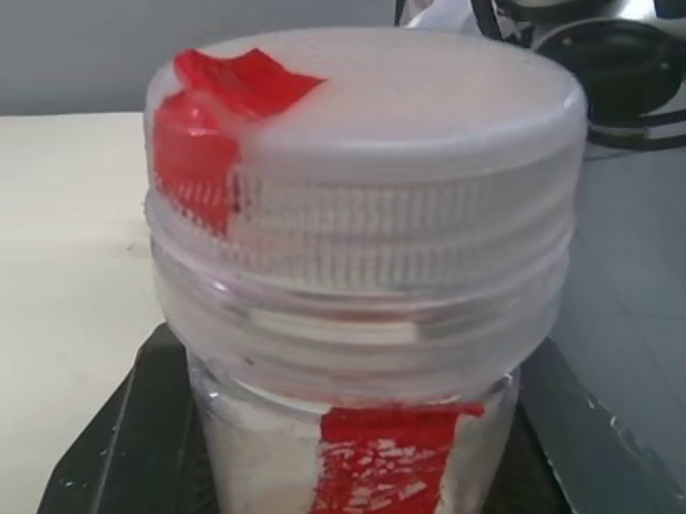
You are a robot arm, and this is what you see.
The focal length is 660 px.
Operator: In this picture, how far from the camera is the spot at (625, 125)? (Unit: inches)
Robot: 12.1 in, roughly.
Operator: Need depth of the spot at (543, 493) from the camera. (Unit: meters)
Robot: I'd estimate 0.059 m.
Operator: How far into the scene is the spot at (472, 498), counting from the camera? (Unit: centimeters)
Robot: It's roughly 6.5 cm from the lens.
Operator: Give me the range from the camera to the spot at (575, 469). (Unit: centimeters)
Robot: 5.9 cm from the camera.
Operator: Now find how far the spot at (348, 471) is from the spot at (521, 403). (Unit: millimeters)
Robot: They're about 18 mm apart.
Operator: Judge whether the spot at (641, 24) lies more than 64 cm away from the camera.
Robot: nope
